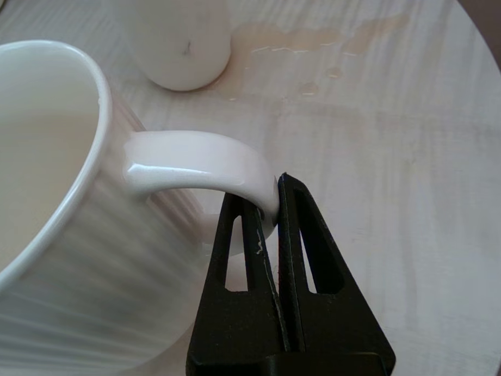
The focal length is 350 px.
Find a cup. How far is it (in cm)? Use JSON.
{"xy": [176, 30], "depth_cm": 18.9}
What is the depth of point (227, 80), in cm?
24.4
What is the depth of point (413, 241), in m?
0.182
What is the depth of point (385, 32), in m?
0.246
